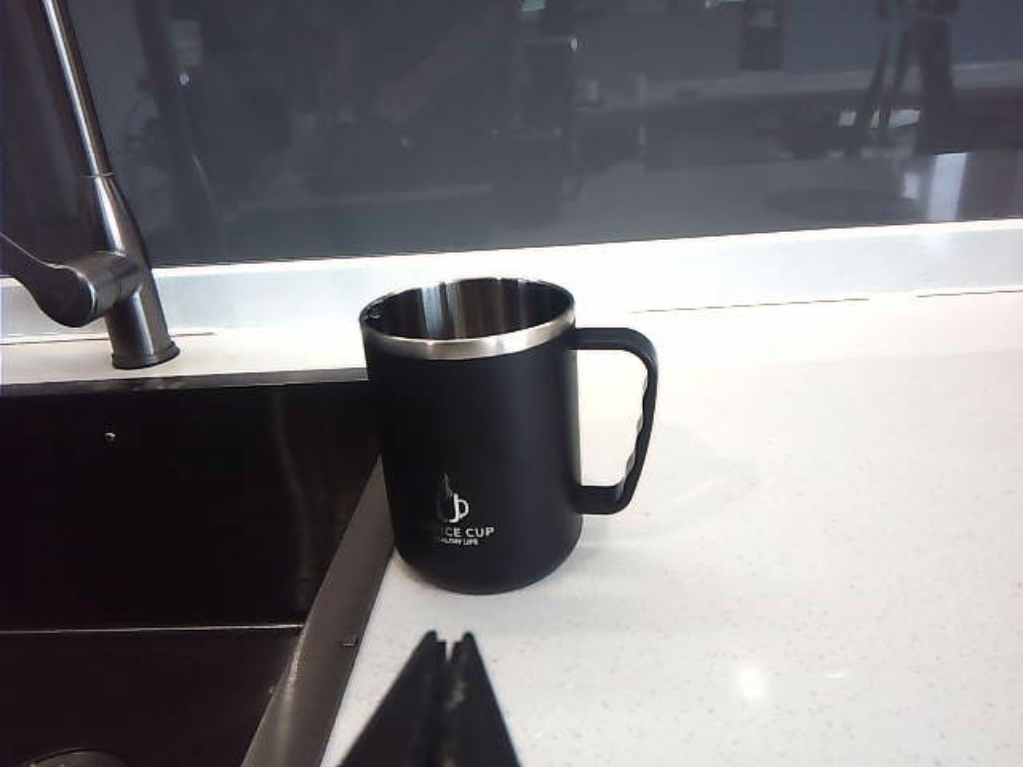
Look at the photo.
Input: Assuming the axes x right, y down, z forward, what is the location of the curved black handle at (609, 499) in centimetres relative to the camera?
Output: (3.7, 4.9, 29.9)
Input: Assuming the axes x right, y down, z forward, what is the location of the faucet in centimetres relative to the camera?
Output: (-28.9, -6.8, 51.2)
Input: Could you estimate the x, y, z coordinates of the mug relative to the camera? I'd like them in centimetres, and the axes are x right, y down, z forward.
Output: (-1.7, -0.8, 24.6)
